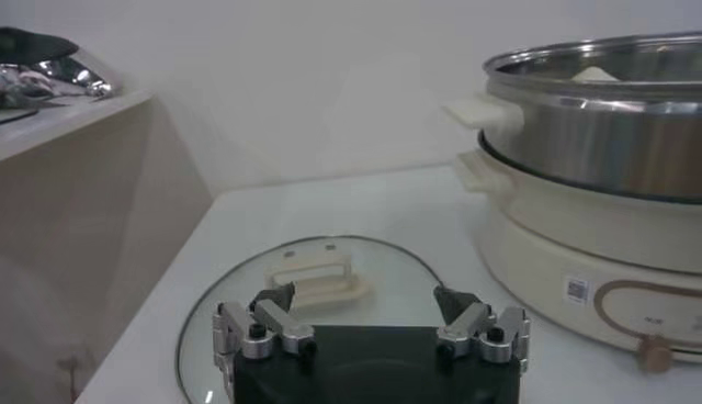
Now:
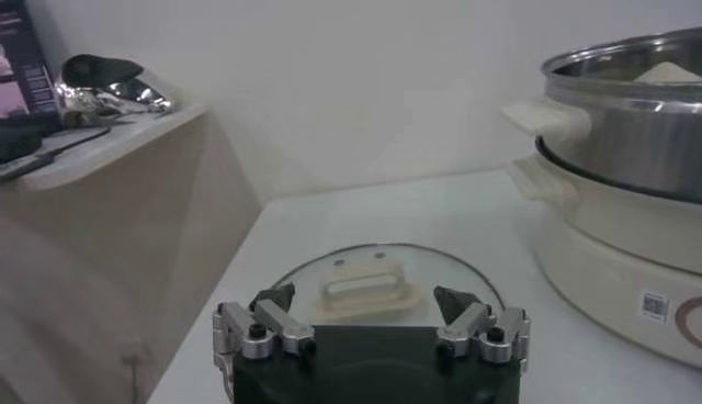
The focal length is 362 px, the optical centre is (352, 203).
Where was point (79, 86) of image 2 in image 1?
[3, 62]
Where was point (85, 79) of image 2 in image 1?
[8, 55]
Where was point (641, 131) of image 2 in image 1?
[567, 126]
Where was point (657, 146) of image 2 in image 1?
[580, 141]
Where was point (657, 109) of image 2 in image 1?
[582, 106]
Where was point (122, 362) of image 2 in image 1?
[59, 365]
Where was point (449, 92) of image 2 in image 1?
[402, 88]
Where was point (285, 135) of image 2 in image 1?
[237, 125]
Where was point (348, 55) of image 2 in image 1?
[302, 46]
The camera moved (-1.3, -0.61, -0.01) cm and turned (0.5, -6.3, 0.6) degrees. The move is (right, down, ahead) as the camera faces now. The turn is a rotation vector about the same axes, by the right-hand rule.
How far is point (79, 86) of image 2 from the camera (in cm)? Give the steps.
Same point in image 1: (3, 62)
Lens distortion: small
Corrected for the turn = (3, 62) rotated by (-0.5, 6.3, -0.6) degrees = (72, 81)
Disparity in x = 72 - 79 = -7 px, too small to triangulate
Estimated depth ≈ 59.3 cm
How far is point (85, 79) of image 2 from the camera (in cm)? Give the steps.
Same point in image 1: (8, 55)
Lens distortion: small
Corrected for the turn = (8, 55) rotated by (-0.5, 6.3, -0.6) degrees = (76, 75)
Disparity in x = 76 - 85 = -9 px, too small to triangulate
Estimated depth ≈ 59.4 cm
